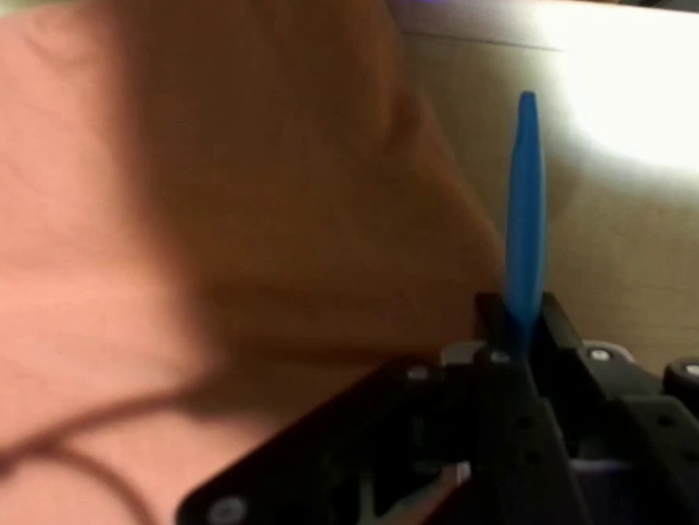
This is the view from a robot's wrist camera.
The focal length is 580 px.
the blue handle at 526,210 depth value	142 millimetres
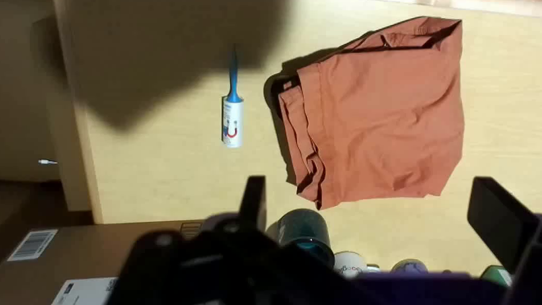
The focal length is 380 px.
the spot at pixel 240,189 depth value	704 millimetres
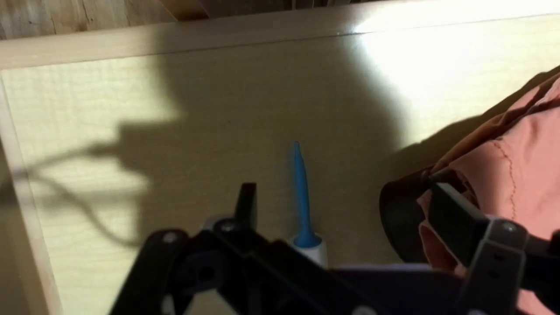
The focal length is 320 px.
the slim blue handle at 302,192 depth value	279 millimetres
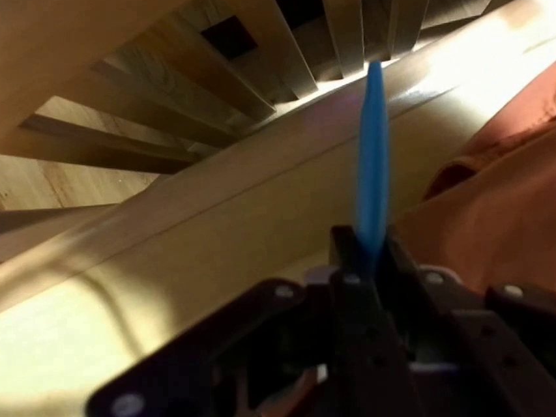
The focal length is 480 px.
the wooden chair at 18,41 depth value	173 millimetres
